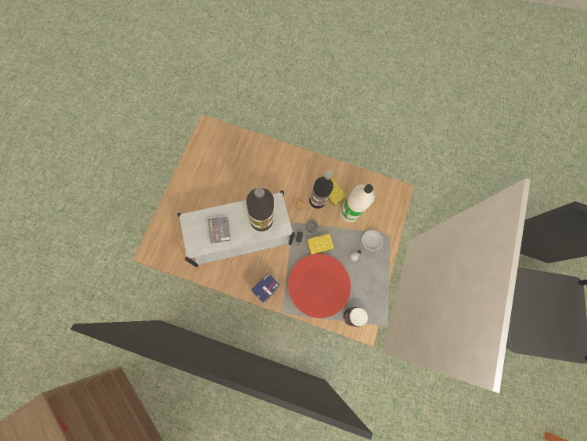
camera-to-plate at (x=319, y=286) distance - 5 feet
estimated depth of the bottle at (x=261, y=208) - 3 feet
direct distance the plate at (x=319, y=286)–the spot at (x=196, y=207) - 2 feet
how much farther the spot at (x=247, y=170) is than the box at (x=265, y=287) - 1 foot
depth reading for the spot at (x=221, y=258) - 5 feet
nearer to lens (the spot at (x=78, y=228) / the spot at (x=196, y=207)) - the spot at (x=196, y=207)
